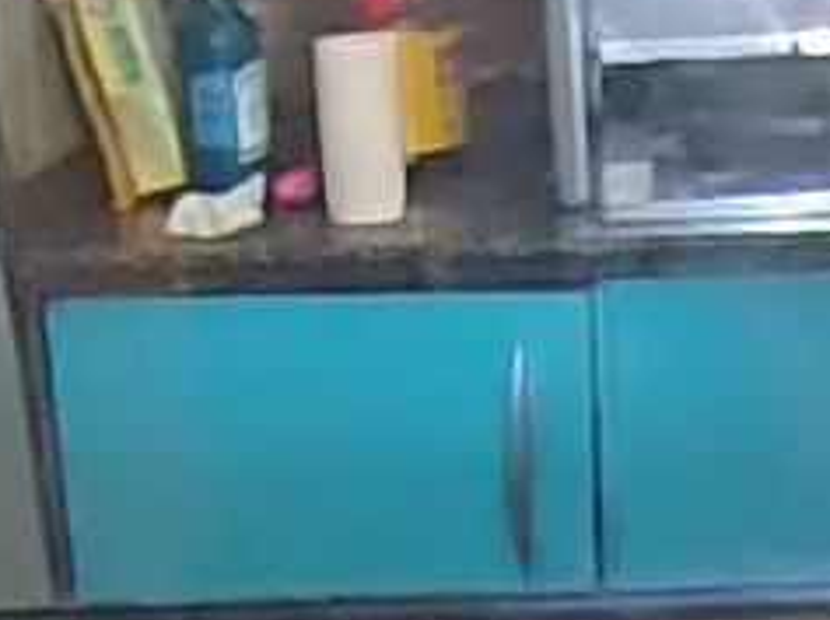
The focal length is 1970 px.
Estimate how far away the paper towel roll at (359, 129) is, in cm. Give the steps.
Opposite edges: (354, 31), (366, 227)
True size ≈ 14.6 cm
Size in pixels = √((366 - 354)² + (227 - 31)²) = 196 px
Depth = focal length × true size / size in pixels = 1970 × 14.6 / 196 = 146.7 cm
